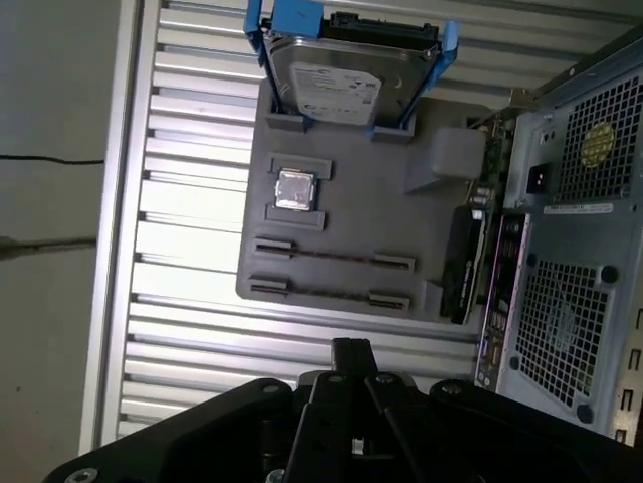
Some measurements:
Would you say the hard drive at (347, 85) is behind the small square chip at (296, 190), depth-wise, from the camera's view? Return a boolean. Answer: false
How much distance separates the camera from the surface at (464, 121)? Answer: 0.328 m
Please compute the straight-line distance between the small square chip at (296, 190) and the ram at (332, 257). Answer: 0.068 m
How much is the distance from the hard drive at (347, 85) to the surface at (313, 391)? Answer: 0.214 m
Given the surface at (313, 391) and the surface at (159, 103), return the one closer to the camera. Answer: the surface at (313, 391)
